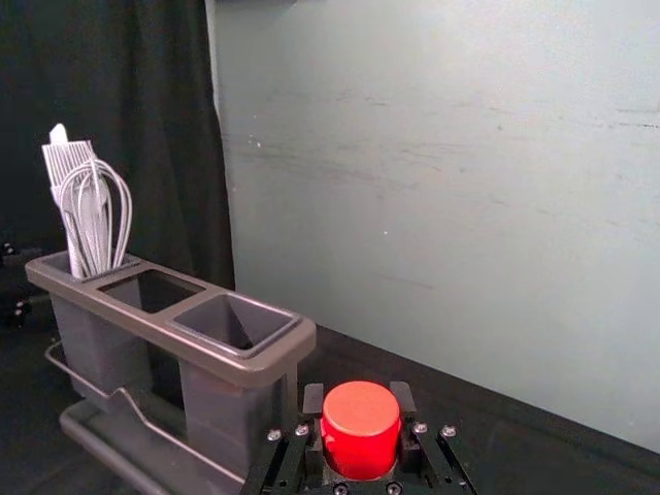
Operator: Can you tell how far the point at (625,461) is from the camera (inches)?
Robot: 13.8 inches or so.
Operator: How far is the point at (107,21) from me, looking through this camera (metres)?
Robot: Roughly 0.759 metres.
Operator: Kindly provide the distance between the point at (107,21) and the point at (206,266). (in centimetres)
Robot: Approximately 54.6 centimetres.
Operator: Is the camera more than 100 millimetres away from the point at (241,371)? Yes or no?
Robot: yes
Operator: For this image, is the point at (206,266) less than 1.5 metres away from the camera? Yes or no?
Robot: yes
